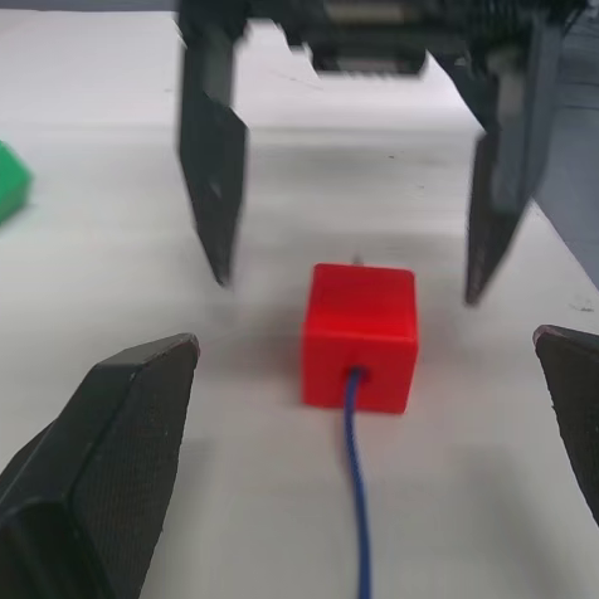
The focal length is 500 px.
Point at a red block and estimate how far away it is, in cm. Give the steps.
Pixel: (361, 326)
Endpoints: (303, 333), (417, 342)
Span in the image = √((417 − 303)² + (342 − 333)²) = 114 px
Actual span ≈ 2.8 cm
Depth = focal length × actual span / span in the image = 500 × 2.8 / 114 = 12.3 cm
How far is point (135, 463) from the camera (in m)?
0.07
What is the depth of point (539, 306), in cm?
17.3
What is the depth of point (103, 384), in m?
0.07
